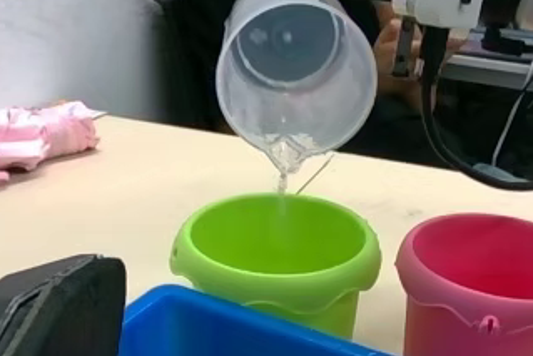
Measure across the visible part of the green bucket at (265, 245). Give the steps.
Actual size: about 11.4 cm
Endpoints: (187, 220), (374, 282)
Size in pixels = sqrt((374 - 187)^2 + (282 - 220)^2) = 197 px
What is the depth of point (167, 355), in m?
0.35
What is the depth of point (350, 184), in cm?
71.3
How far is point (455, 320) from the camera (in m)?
0.34
